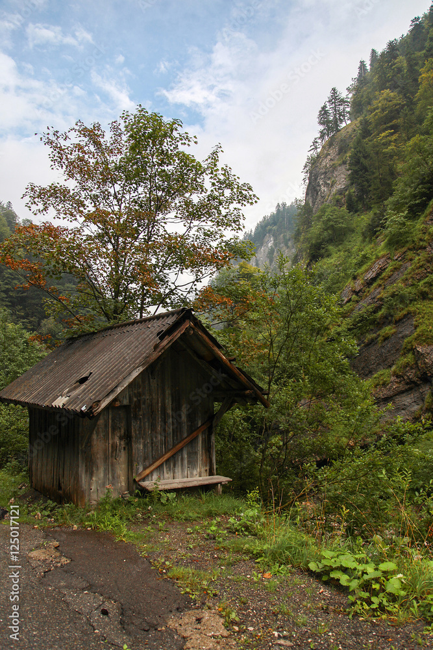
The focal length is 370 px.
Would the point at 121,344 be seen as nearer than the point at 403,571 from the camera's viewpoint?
No

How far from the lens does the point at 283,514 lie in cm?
619

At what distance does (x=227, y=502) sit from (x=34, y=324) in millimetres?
44398

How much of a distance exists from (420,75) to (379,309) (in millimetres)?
34536

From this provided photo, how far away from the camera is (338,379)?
29.0ft

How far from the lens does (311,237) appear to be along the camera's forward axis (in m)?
37.2

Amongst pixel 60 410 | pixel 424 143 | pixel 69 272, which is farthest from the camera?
pixel 424 143

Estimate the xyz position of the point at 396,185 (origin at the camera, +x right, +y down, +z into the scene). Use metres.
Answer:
(13.45, -10.41, 27.59)

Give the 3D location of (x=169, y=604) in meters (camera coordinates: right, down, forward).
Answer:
(-0.46, 2.71, 3.57)

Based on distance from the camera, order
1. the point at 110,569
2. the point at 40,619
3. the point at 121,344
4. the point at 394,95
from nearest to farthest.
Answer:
the point at 40,619
the point at 110,569
the point at 121,344
the point at 394,95

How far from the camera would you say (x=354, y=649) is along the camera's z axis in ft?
9.36

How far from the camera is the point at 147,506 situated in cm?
662

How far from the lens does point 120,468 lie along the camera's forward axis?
6.87 meters

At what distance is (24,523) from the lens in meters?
6.36

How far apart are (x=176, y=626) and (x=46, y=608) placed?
1280 millimetres

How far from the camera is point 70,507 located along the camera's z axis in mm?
6547

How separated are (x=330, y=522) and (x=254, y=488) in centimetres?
359

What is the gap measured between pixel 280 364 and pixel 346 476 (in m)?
3.20

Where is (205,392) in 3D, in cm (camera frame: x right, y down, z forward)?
(-25, 151, 821)

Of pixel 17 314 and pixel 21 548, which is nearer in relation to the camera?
pixel 21 548

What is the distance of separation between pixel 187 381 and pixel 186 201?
820 cm

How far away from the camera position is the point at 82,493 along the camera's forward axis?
6523 mm

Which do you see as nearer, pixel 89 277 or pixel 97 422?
pixel 97 422
